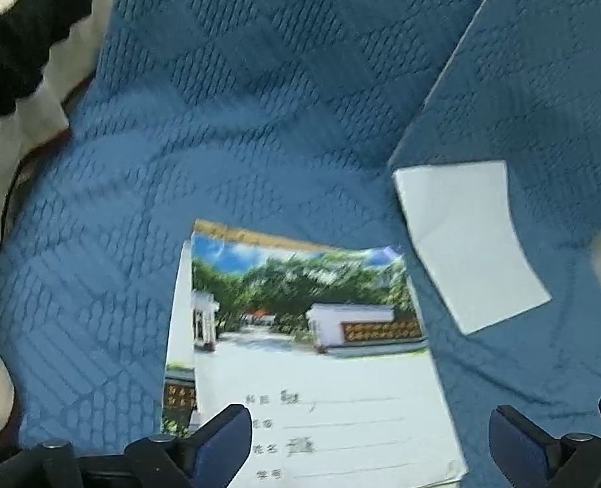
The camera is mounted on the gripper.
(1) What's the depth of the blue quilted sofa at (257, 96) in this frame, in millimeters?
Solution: 541 millimetres
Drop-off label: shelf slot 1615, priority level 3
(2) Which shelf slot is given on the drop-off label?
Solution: Shelf slot 1615
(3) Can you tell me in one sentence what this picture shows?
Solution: Stacked notebooks with a picture of a gateway and trees on the cover lie on blue quilted fabric beside a blank piece of white paper, with gripper tips at the bottom edge.
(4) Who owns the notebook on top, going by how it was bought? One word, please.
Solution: Unknown
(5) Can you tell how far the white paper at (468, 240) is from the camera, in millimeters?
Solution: 550 millimetres
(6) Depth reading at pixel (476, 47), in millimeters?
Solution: 457 millimetres
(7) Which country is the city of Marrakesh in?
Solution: Marrakesh is in Morocco.
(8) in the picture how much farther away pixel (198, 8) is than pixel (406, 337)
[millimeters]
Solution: 91 millimetres
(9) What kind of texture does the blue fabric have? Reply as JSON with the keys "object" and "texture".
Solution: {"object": "blue fabric", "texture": "quilted"}
